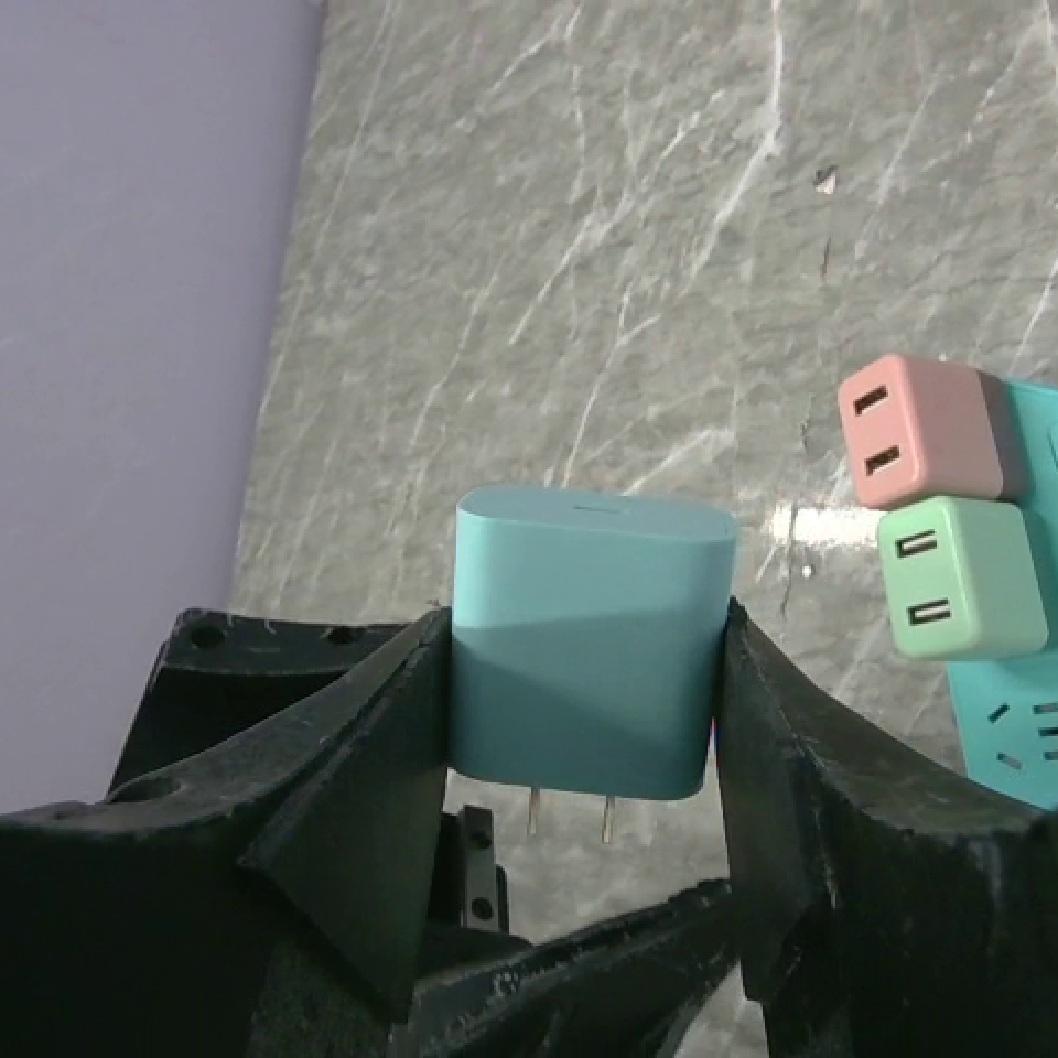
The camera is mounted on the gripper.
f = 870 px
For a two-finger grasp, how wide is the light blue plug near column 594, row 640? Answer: 4.0 centimeters
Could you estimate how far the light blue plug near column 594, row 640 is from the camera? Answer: 12.7 centimeters
